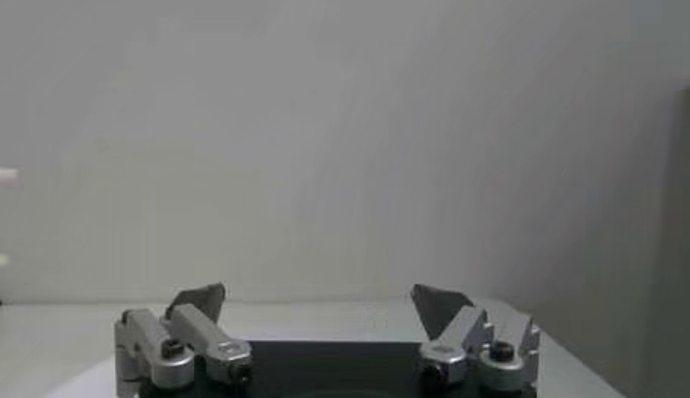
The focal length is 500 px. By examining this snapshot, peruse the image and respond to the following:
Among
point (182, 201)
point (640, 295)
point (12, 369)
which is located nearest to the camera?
point (12, 369)

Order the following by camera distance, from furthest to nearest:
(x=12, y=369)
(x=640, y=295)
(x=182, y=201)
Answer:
(x=640, y=295) → (x=182, y=201) → (x=12, y=369)

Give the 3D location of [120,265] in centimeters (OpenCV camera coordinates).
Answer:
(-28.8, 8.5, 61.4)

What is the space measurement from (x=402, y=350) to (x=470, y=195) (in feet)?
1.64

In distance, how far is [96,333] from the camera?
0.52 m

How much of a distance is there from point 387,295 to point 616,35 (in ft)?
1.41

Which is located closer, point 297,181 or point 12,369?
point 12,369

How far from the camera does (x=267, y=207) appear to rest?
622 millimetres

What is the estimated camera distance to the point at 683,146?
2.171 feet

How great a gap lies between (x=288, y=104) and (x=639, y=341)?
1.819 ft

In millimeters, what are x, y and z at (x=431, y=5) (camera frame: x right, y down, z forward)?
(103, -235, 605)

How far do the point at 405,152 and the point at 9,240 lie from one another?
0.52 metres

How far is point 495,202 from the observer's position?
2.134ft

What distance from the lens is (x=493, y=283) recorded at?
66.7cm

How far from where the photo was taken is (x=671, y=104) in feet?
2.14

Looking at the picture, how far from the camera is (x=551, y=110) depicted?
2.098ft

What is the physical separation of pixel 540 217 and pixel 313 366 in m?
0.57

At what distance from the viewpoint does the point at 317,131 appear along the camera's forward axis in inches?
24.20

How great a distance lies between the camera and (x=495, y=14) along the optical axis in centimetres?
61.4

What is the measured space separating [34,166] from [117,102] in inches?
5.29

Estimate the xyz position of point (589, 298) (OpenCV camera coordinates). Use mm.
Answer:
(314, 128, 683)

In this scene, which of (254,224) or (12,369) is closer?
(12,369)

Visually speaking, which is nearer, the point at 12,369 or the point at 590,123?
the point at 12,369
